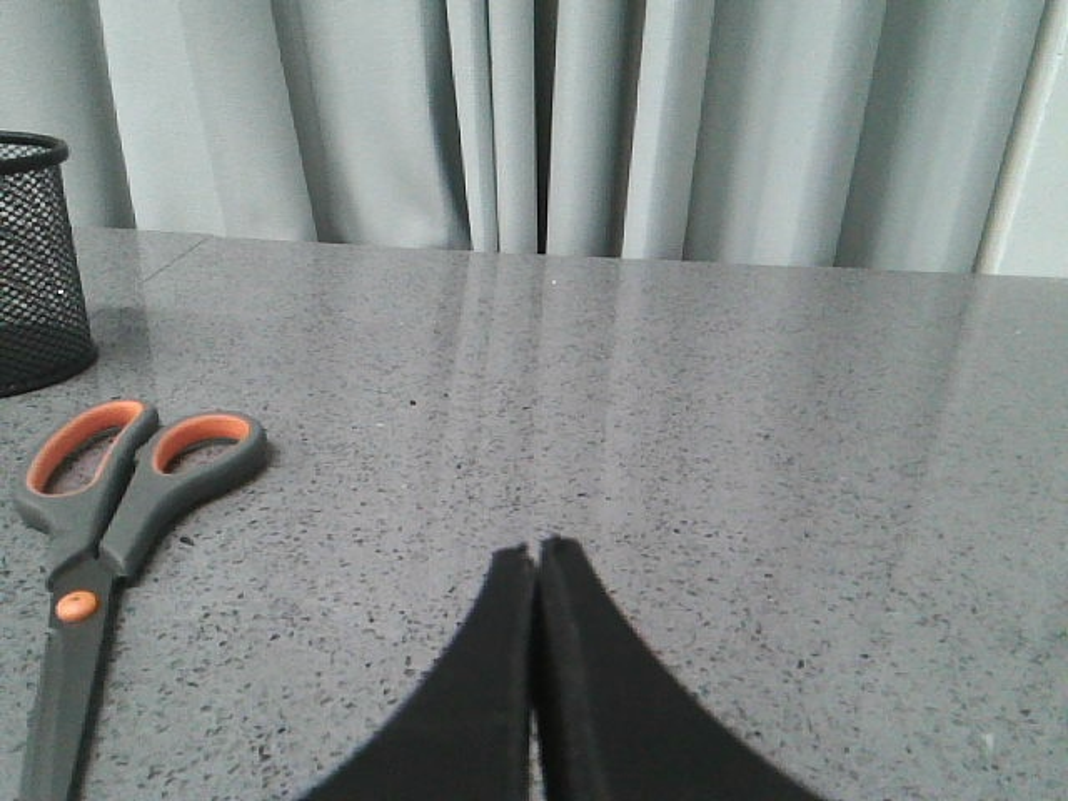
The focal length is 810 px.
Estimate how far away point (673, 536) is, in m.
0.284
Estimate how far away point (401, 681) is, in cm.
21.7
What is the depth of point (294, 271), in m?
0.532
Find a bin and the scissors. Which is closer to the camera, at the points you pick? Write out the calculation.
Bin: at (37, 257), depth: about 34.9 cm
Scissors: at (105, 534), depth: about 25.2 cm
Depths: 25.2 < 34.9
Closer: scissors
